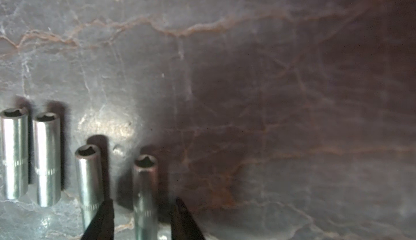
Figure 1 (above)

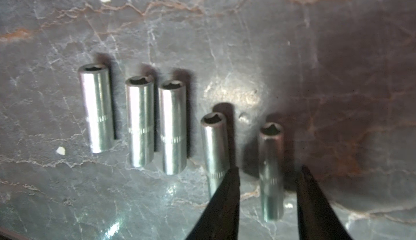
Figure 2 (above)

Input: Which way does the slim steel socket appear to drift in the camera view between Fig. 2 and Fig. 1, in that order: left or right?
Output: left
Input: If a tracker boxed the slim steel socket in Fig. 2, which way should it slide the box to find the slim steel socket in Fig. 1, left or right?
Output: left
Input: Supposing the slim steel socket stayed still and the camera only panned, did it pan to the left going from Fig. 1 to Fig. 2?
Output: yes
